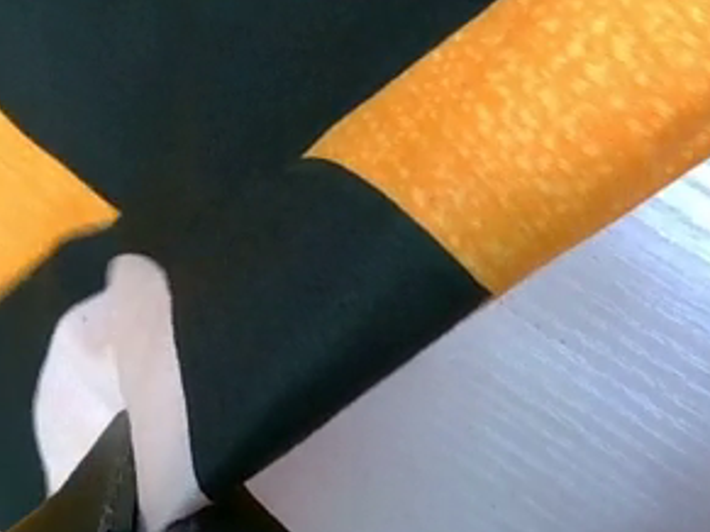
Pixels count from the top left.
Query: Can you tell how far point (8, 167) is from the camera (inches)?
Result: The depth of point (8, 167) is 7.6 inches.
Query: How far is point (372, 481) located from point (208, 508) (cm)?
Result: As the crow flies, point (372, 481) to point (208, 508) is 10.0 centimetres.
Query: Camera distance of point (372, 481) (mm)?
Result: Point (372, 481) has a depth from the camera of 195 millimetres.
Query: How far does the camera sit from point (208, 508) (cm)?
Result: Point (208, 508) sits 9.8 centimetres from the camera.
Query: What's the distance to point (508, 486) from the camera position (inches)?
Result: The depth of point (508, 486) is 7.5 inches.
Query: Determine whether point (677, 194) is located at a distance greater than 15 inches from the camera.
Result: no
